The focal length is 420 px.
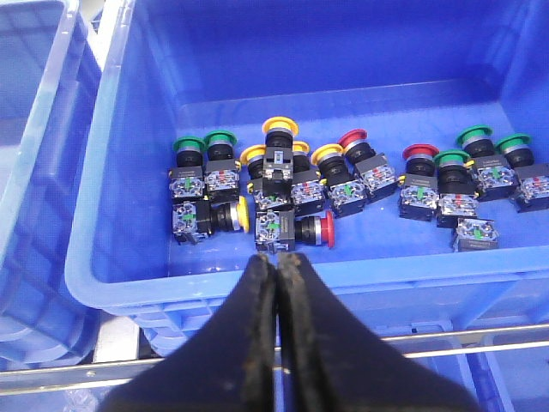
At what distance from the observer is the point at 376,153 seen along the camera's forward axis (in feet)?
1.51

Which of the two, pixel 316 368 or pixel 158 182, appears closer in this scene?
pixel 316 368

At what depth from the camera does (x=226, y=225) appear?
42.0 cm

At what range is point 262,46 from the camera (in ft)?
1.57

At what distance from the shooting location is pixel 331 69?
51.4cm

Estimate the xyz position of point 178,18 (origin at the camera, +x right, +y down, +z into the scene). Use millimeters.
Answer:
(-100, -175, 440)

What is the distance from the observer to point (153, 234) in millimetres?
382

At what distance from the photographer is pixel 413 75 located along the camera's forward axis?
53.0 cm

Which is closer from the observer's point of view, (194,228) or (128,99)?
(128,99)

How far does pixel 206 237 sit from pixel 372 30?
0.952ft

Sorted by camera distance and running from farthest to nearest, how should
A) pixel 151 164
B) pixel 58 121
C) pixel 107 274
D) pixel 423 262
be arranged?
pixel 151 164 > pixel 58 121 > pixel 107 274 > pixel 423 262

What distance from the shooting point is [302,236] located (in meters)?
0.41

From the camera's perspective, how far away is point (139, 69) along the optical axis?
15.71 inches

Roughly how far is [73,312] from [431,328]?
304 millimetres

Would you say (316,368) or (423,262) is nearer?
(316,368)

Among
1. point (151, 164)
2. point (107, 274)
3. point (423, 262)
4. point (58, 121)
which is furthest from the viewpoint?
point (151, 164)

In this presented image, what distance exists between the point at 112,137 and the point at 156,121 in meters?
0.12

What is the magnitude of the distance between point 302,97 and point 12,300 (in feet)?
1.25

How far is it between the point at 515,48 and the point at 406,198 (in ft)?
0.74

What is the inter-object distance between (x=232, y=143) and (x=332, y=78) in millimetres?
152

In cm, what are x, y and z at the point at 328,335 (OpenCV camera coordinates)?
(1.0, 2.7, 7.7)

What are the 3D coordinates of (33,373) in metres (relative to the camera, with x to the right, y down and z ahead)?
(-0.205, 0.159, 0.360)

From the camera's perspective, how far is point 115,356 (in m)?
0.37
